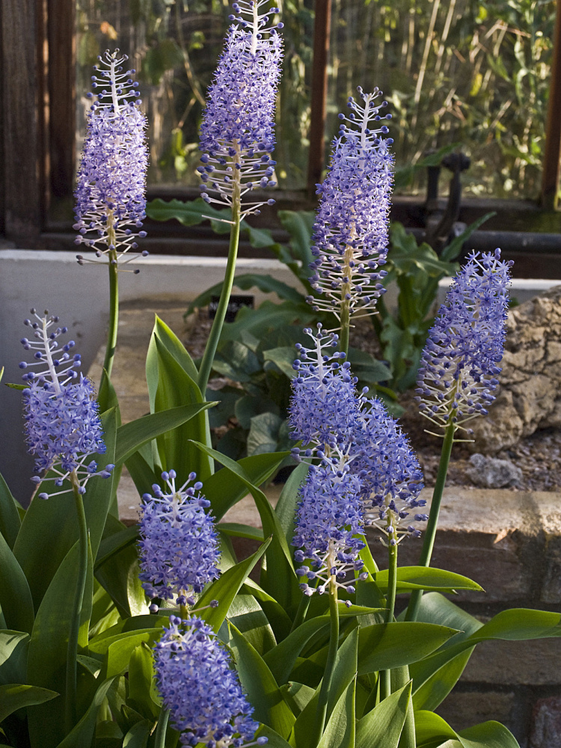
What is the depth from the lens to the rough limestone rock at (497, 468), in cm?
203.3
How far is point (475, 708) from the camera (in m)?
1.709
